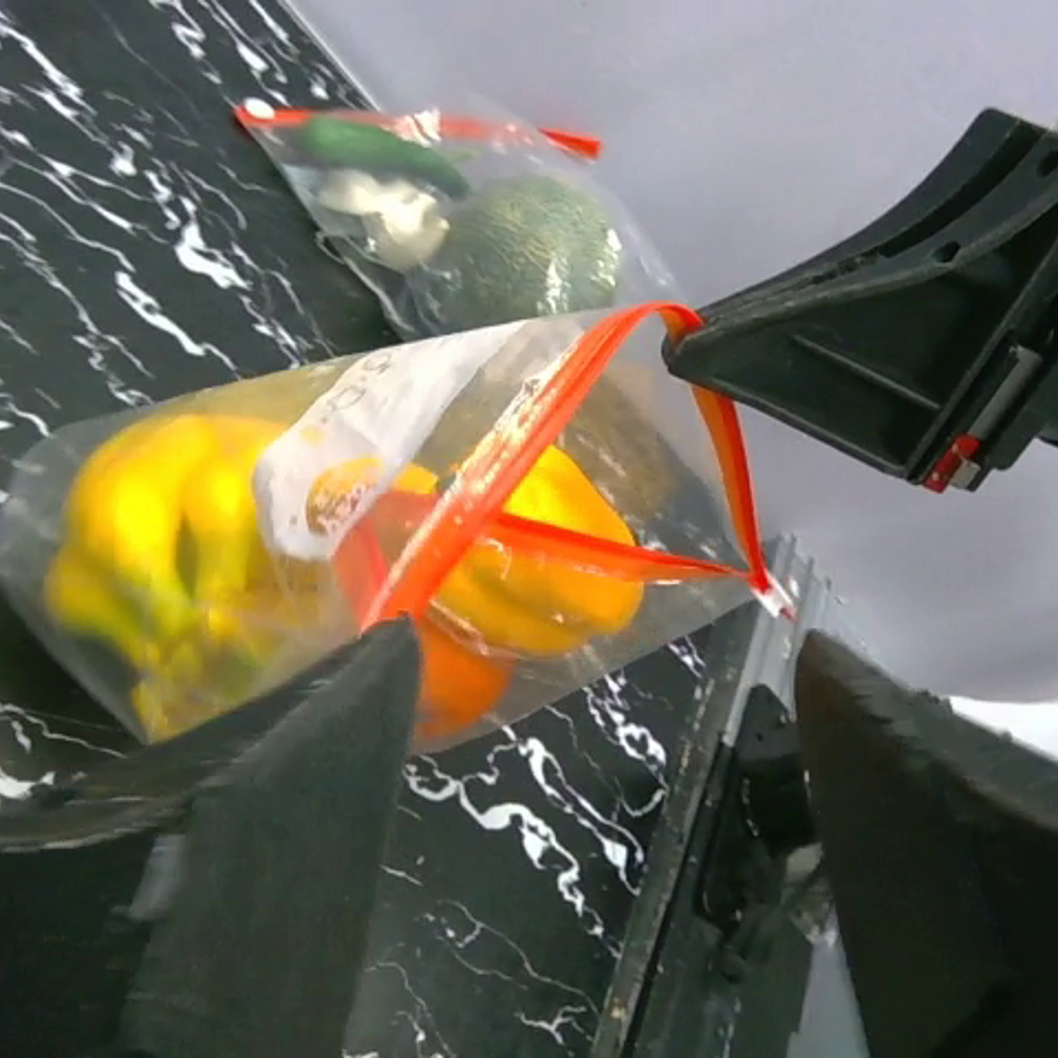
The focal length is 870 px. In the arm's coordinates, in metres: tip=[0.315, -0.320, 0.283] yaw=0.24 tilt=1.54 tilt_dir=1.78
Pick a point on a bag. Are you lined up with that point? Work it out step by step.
Bag: pixel (472, 219)
Going straight down, the gripper lands at: (57, 912)
Offset right in the picture ≈ 0.059 m
Offset up in the picture ≈ 0.395 m
Picture right, in the arm's axes = (cos(yaw), sin(yaw)) = (cos(0.24), sin(0.24)) = (0.971, 0.238)
Picture up, in the arm's axes = (-sin(yaw), cos(yaw)) = (-0.238, 0.971)
Move = offset right * picture right + offset up * picture up = 0.059 * (0.971, 0.238) + 0.395 * (-0.238, 0.971) = (-0.037, 0.398) m
Target = tip + move = (0.315, -0.320) + (-0.037, 0.398) = (0.278, 0.078) m
Length of the move = sqrt((-0.037)^2 + 0.398^2) = 0.400 m
Lined up (within 0.02 m)? 0.400 >= 0.02, so no
